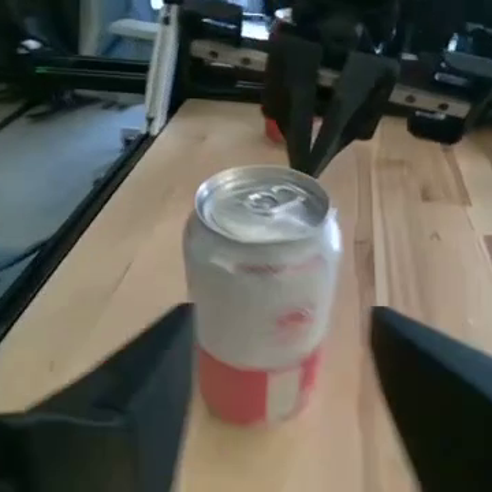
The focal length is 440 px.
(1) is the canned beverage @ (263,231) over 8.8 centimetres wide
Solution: No.
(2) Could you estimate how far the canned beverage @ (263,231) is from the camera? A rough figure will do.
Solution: 16 centimetres.
